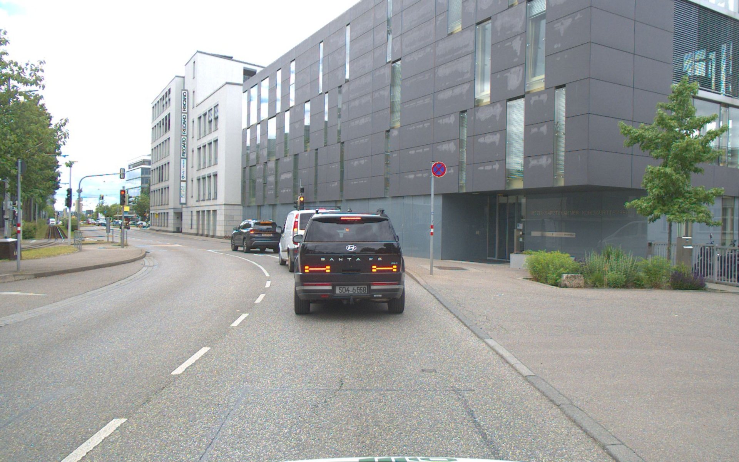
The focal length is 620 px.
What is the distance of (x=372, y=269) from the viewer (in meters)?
9.82

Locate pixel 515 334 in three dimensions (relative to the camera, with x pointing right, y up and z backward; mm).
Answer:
(1949, -1425, -8637)

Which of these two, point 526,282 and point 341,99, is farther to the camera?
point 341,99

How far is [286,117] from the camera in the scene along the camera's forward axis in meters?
45.3

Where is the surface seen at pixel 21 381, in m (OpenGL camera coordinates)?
(-3.55, -1.48, -6.24)

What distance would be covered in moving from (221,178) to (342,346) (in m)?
56.9

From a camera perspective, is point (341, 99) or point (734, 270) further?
point (341, 99)

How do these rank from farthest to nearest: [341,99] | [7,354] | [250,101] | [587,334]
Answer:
[250,101] > [341,99] > [587,334] > [7,354]

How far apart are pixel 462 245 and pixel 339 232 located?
54.3ft

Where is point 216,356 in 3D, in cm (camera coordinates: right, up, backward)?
(-185, -144, -723)

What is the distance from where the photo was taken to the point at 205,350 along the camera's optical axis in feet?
25.1

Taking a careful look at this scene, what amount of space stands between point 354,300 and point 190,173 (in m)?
70.4

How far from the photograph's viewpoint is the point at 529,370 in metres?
6.61

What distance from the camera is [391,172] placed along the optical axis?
30.8m

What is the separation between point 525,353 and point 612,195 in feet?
56.2

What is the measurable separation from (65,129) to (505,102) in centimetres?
1498

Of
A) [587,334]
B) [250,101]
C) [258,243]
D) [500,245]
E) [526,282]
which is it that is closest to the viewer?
[587,334]

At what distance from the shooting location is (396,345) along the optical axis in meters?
7.92

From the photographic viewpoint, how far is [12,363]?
698cm

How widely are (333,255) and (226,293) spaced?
5092mm

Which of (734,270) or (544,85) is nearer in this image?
(734,270)

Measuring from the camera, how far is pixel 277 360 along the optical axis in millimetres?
7141

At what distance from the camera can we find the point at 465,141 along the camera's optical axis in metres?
25.6
